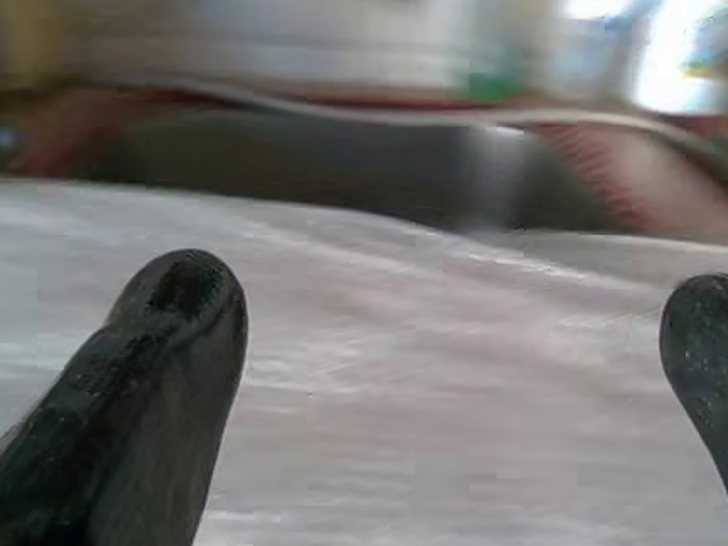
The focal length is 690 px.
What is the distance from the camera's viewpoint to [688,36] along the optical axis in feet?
2.086

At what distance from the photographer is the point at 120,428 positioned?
65mm

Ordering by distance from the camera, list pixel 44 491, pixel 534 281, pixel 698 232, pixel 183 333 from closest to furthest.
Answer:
pixel 44 491 → pixel 183 333 → pixel 534 281 → pixel 698 232

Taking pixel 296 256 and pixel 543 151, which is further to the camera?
pixel 543 151

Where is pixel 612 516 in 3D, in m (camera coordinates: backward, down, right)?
(-0.221, 0.081, 0.083)

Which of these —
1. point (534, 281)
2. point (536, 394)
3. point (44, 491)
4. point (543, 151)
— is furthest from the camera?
point (543, 151)

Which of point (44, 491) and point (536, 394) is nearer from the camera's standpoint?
point (44, 491)

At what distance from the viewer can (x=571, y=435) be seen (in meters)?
0.240

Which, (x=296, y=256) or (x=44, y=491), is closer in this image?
(x=44, y=491)

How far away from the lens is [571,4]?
69.8cm

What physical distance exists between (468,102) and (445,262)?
408 millimetres

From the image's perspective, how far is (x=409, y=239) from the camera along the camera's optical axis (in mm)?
331

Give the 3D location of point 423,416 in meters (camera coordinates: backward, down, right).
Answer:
(-0.244, 0.051, 0.021)

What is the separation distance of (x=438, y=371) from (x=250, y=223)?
0.131m

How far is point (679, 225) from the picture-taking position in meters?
0.441

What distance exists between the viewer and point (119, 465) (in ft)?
0.208

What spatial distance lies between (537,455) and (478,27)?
52.1cm

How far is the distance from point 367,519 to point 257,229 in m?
0.162

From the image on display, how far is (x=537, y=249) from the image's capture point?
340 millimetres

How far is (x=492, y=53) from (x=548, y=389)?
0.489 metres

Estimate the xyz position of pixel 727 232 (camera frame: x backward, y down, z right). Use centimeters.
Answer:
(-43.2, -2.7, 24.2)

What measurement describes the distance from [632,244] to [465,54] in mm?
383

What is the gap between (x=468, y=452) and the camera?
0.234m
